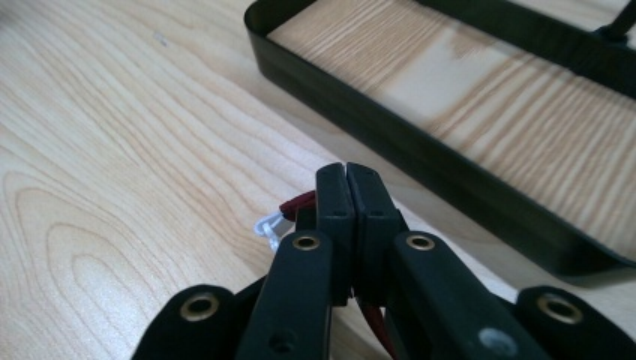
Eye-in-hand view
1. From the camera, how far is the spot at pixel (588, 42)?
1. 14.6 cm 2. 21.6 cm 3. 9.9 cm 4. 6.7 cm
1
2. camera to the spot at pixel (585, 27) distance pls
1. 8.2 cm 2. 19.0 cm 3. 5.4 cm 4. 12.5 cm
2
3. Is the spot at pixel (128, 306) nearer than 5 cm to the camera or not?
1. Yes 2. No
2
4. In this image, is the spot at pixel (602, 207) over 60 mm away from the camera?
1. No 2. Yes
2
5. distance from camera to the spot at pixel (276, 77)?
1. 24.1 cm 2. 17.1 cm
2
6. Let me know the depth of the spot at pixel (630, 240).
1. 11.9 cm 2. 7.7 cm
1
